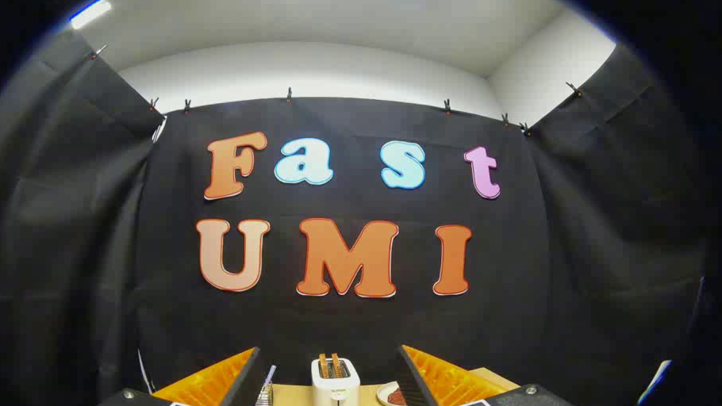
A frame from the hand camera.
How far from the camera would you say the white toaster @ (335,389) is (meters)? Reply in plain English. I'd estimate 0.427 m.
how far apart the plate @ (391,396) and the white toaster @ (335,389)
In meters, please. Reply in plain English. Roughly 0.261 m in a straight line.
Which is farther out, the spot at pixel (458,69) or the plate @ (391,396)? Reply in plain English. The spot at pixel (458,69), it's more distant.
Find the depth of the spot at pixel (377,73). In meters, please. Reply in plain English. The spot at pixel (377,73) sits about 1.572 m away.
Of the two, the spot at pixel (135,144) and the spot at pixel (528,144), which one is farther back? Reply in plain English. That's the spot at pixel (528,144).
